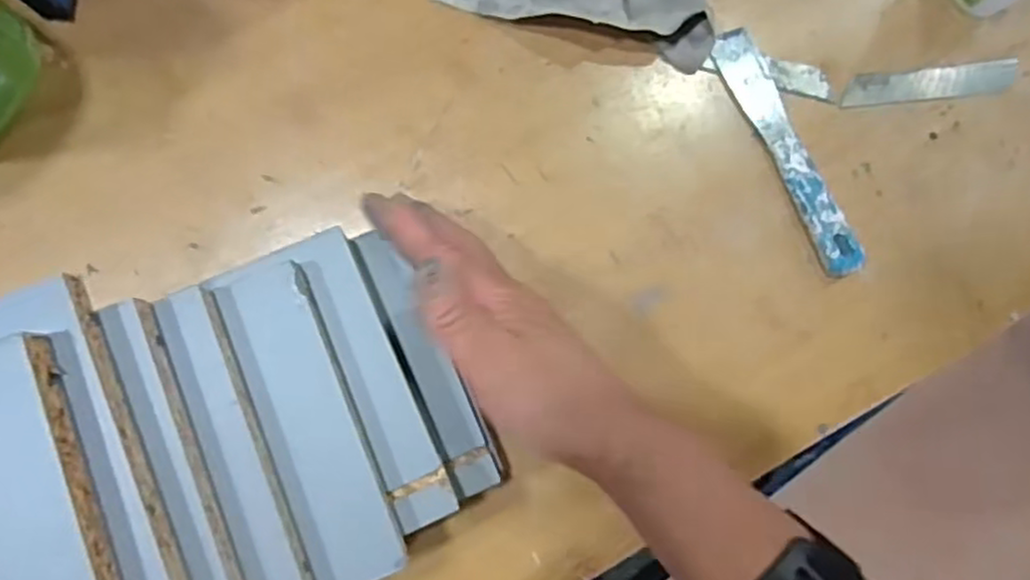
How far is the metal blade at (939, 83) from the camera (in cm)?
38.8
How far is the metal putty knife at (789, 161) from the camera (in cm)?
37.2
